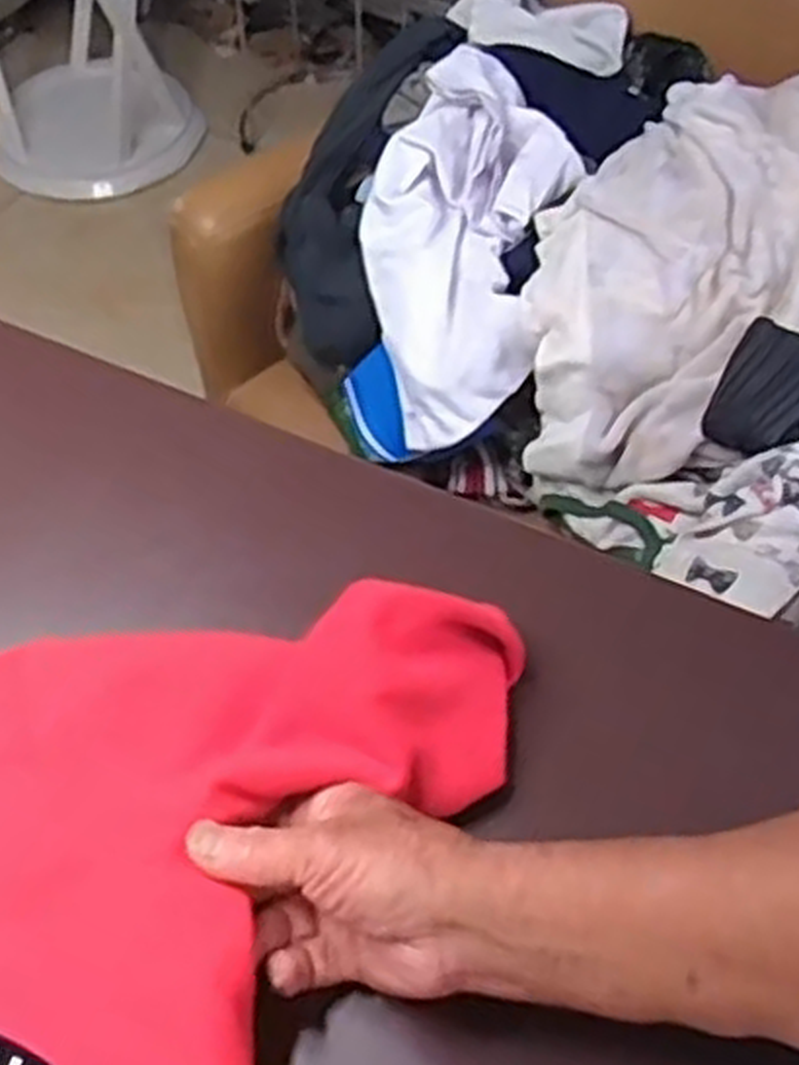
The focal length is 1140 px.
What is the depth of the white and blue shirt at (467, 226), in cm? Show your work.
Opposite edges: (498, 58), (385, 462)
Real size ≈ 37.4 cm
Apparent size = √((498 − 385)² + (462 − 58)²) = 420 px
Depth = focal length × real size ÷ apparent size = 1140 × 37.4 ÷ 420 = 101.5 cm
